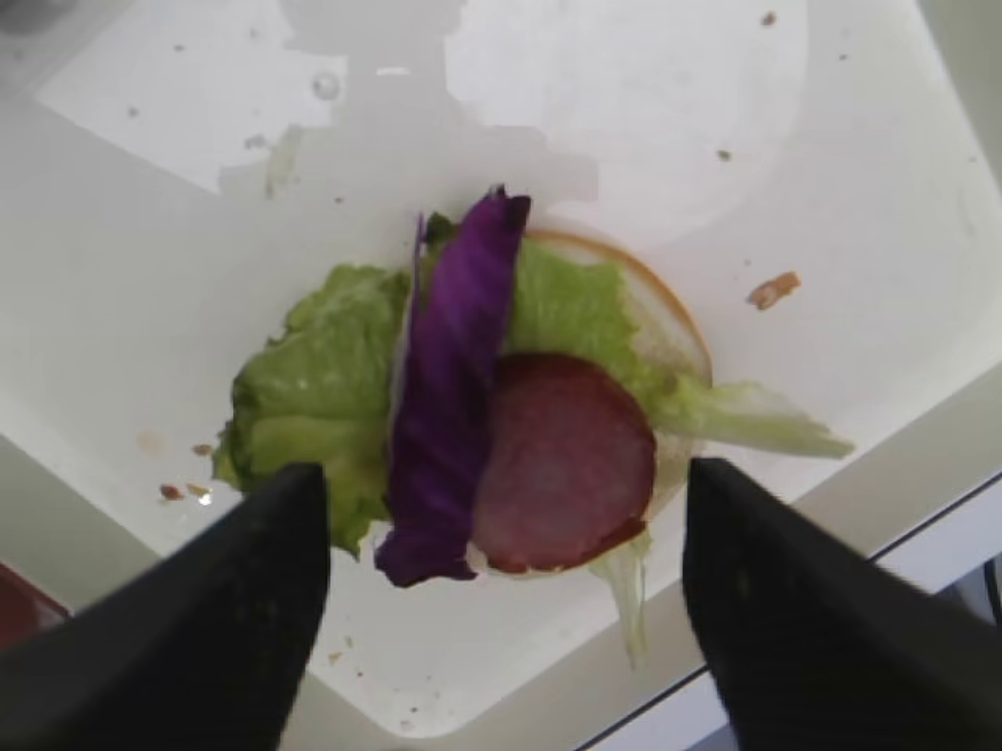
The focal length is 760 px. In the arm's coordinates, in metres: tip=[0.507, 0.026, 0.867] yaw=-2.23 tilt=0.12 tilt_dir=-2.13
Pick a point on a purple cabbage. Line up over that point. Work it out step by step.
Purple cabbage: pixel (457, 321)
Spot straight below the gripper: (480, 401)
Gap right in the image ≈ -0.004 m
Gap up in the image ≈ 0.017 m
Image right, in the arm's axes = (cos(yaw), sin(yaw)) = (cos(-2.23), sin(-2.23)) = (-0.612, -0.790)
Image up, in the arm's axes = (-sin(yaw), cos(yaw)) = (0.790, -0.612)
Move = gap right · image right + gap up · image up = -0.004 · (-0.612, -0.790) + 0.017 · (0.790, -0.612) = (0.016, -0.007) m
Goal = tip + move = (0.507, 0.026) + (0.016, -0.007) = (0.523, 0.019) m
Distance to move = √(0.016² + (-0.007)²) = 0.017 m
Lined up before the move (within 0.02 m)? 0.017 < 0.02, so yes
